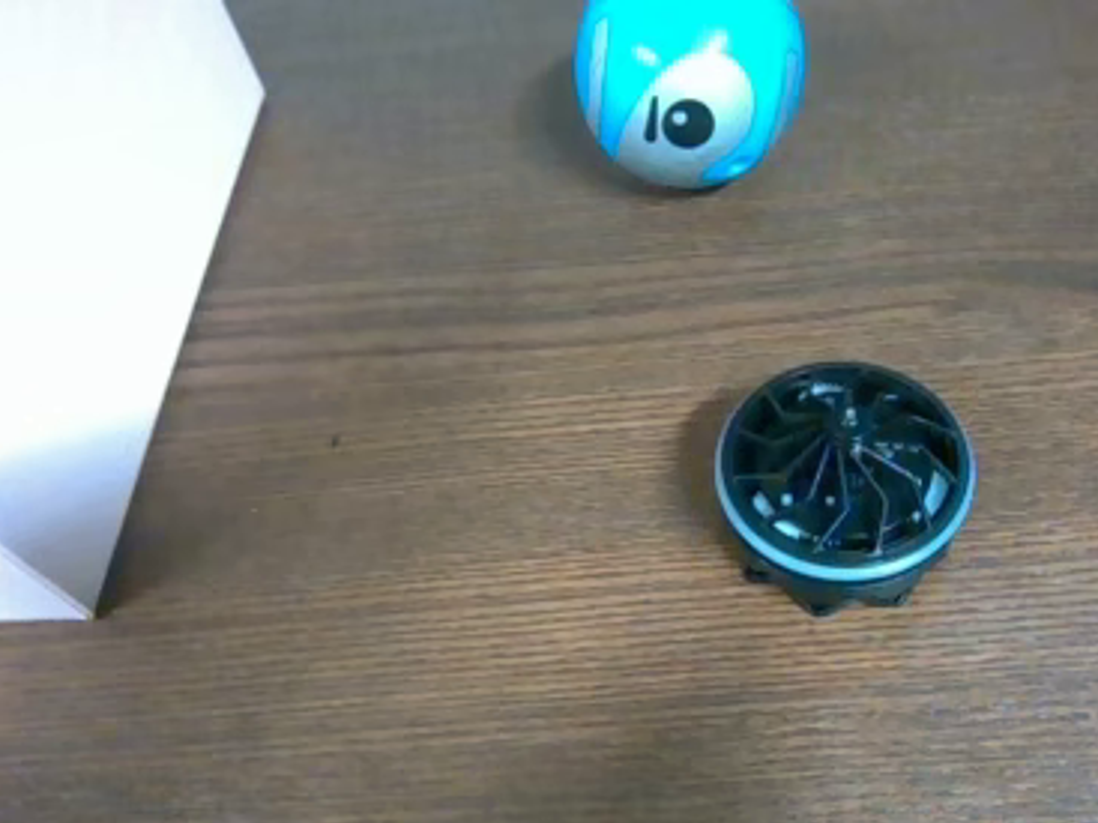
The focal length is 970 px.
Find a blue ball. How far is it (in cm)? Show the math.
Pixel: (686, 64)
Edges: (578, 94), (800, 94)
Size in pixels = 800 - 578 = 222 px
True size: about 5.7 cm
Depth = focal length * true size / size in pixels = 970 * 5.7 / 222 = 24.9 cm
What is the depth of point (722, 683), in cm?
20.1
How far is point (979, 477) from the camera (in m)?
0.222
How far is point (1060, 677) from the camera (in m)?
0.196
